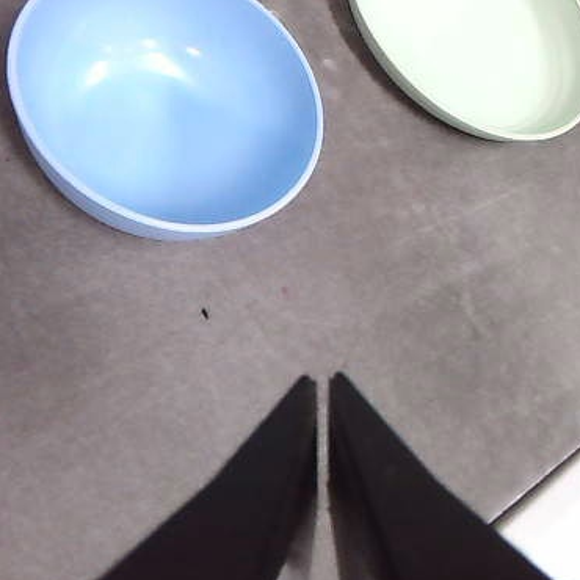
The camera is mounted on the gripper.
Prompt: How far apart are the fingertips and the bowl @ [166, 102] in cm?
Response: approx. 25.9 cm

